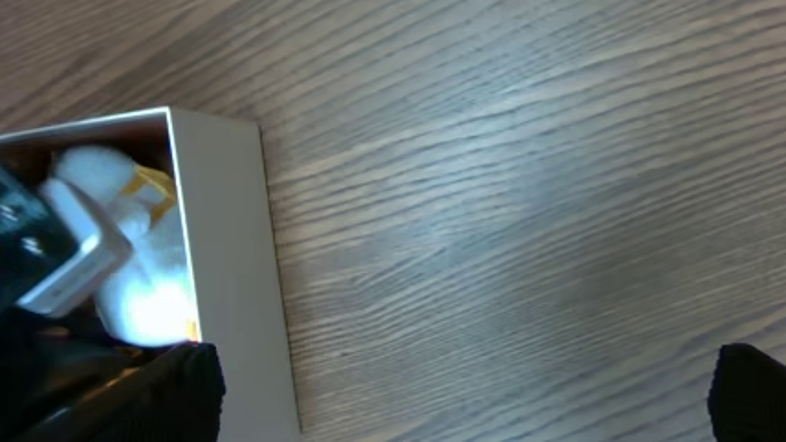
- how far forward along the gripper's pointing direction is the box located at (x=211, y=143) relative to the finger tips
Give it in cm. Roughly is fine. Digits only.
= 21
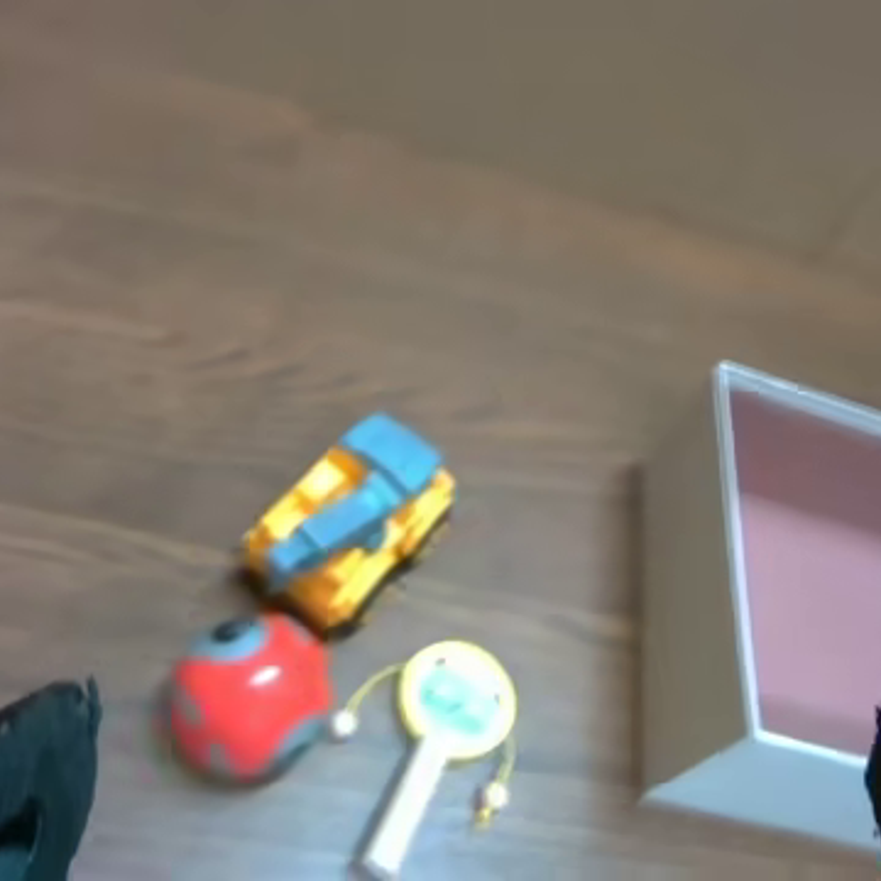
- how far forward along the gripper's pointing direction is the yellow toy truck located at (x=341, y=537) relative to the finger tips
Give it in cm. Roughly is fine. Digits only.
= 16
